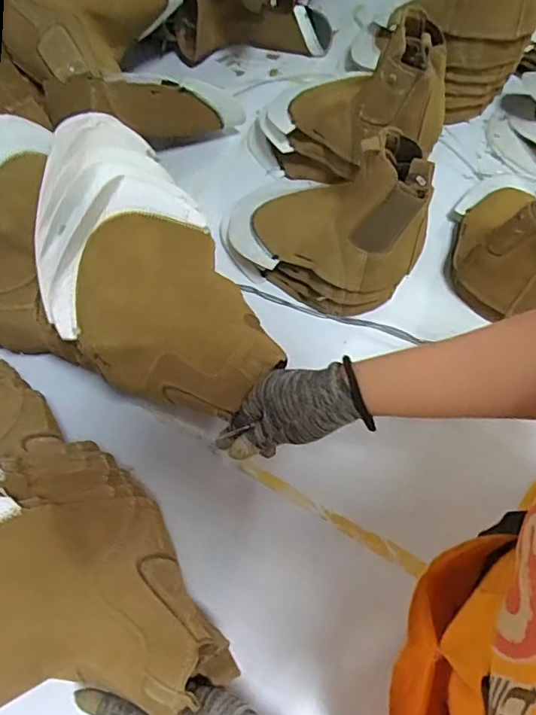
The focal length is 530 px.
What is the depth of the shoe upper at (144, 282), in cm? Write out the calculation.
Edge pixels: (59, 124), (231, 413)
Real size ≈ 32.1 cm
Size in pixels = √((231 - 59)² + (413 - 124)²) = 336 px
Depth = focal length × real size / size in pixels = 530 × 32.1 / 336 = 50.6 cm
